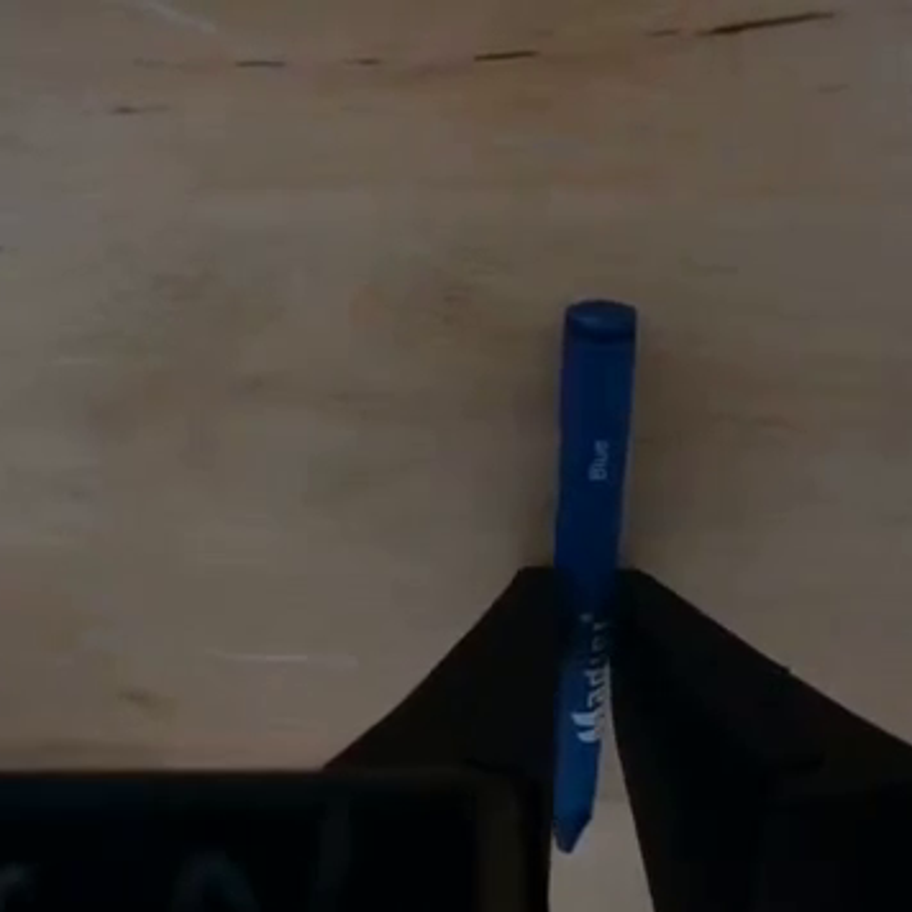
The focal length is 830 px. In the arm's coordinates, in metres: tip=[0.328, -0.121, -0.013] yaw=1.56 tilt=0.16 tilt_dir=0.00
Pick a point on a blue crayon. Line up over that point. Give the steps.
Blue crayon: pixel (593, 439)
Going straight down, the gripper lands at: (593, 604)
Gap right in the picture ≈ -0.001 m
Gap up in the picture ≈ 0.029 m
Picture right, in the arm's axes = (cos(yaw), sin(yaw)) = (cos(1.56), sin(1.56)) = (0.011, 1.000)
Picture up, in the arm's axes = (-sin(yaw), cos(yaw)) = (-1.000, 0.011)
Move = gap right × picture right + gap up × picture up = -0.001 × (0.011, 1.000) + 0.029 × (-1.000, 0.011) = (-0.029, -0.001) m
New position = tip + move = (0.328, -0.121) + (-0.029, -0.001) = (0.299, -0.122) m
Distance to move = √((-0.029)² + (-0.001)²) = 0.029 m
Lined up before the move (within 0.02 m)? 0.029 ≥ 0.02, so no
